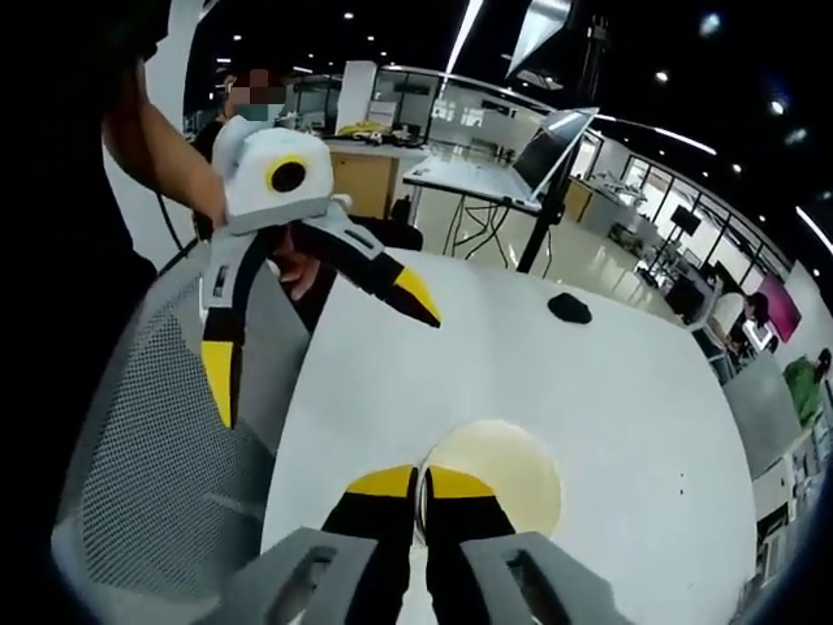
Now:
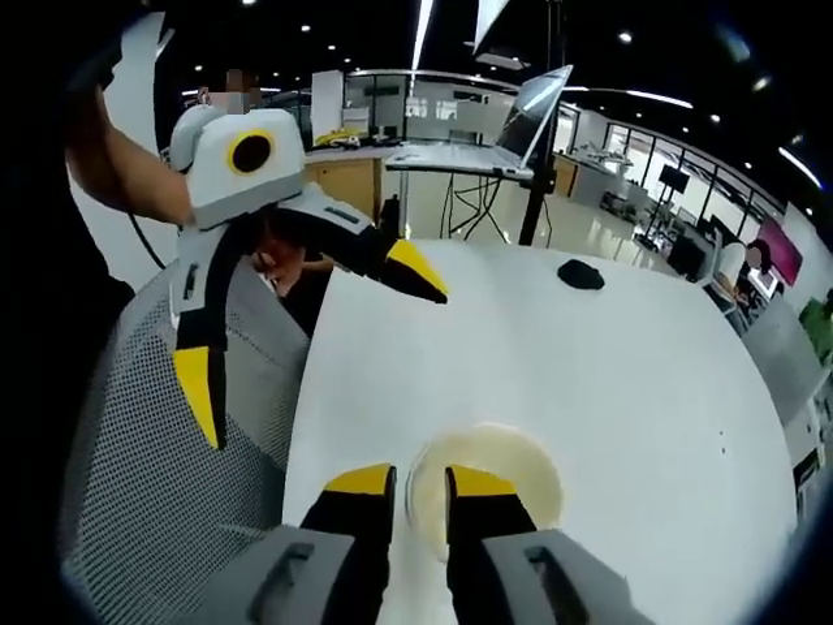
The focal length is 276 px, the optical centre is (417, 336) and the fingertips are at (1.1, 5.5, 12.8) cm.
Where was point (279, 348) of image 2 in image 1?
[280, 339]
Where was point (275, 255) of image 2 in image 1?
[291, 261]
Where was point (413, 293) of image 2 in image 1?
[411, 315]
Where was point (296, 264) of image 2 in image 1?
[310, 274]
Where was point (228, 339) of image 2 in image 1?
[245, 334]
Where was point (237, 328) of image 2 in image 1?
[250, 323]
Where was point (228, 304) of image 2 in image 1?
[248, 303]
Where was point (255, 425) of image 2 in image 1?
[253, 409]
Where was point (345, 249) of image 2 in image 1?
[358, 270]
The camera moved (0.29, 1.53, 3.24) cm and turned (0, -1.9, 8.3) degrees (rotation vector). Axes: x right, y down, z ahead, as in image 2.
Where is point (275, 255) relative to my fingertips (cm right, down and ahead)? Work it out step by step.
Match in image 1: (291, 261)
Lens distortion: too large to triangulate
Estimated depth ≈ 20.0 cm
Right of the camera ≈ -11.8 cm
Down from the camera ≈ -6.7 cm
From the fingertips = (right, down, depth) - fingertips = (-11.8, -6.7, 20.0) - (1.1, 5.5, 12.8) = (-12.9, -12.2, 7.2) cm
Between the fingers? no
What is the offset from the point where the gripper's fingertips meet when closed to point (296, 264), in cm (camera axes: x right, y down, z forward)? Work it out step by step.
Match in image 1: (310, 274)
Lens distortion: too large to triangulate
Estimated depth ≈ 21.0 cm
Right of the camera ≈ -10.2 cm
Down from the camera ≈ -6.1 cm
From the fingertips = (right, down, depth) - fingertips = (-10.2, -6.1, 21.0) - (1.1, 5.5, 12.8) = (-11.3, -11.6, 8.2) cm
Between the fingers? no
